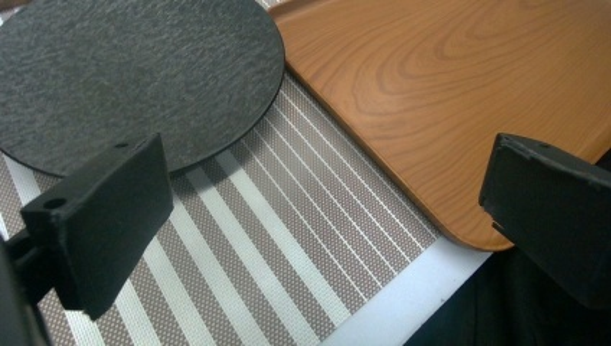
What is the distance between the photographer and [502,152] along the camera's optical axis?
0.273 ft

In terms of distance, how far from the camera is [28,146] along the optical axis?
18.7cm

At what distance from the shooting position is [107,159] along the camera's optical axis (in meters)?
0.072

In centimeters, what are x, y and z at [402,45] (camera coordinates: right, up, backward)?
(8.7, 11.5, -28.0)

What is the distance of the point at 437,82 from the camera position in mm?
263

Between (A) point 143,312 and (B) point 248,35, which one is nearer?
(A) point 143,312

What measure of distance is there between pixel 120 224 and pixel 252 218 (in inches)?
5.12

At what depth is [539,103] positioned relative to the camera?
263mm

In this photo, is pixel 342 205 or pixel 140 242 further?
pixel 342 205

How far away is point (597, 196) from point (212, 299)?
17.0cm

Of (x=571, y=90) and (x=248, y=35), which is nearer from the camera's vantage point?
(x=248, y=35)

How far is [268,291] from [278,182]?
0.070m

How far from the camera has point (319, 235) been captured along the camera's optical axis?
0.197 m

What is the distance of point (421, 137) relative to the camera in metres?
0.236

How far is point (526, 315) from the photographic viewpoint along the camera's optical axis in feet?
0.647

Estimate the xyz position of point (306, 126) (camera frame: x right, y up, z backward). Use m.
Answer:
(0.000, 0.035, -0.235)

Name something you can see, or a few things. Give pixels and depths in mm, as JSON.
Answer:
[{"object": "striped placemat", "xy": [260, 253], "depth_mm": 189}, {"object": "dark round slate plate", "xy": [137, 71], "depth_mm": 235}]

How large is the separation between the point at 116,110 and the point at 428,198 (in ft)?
0.734
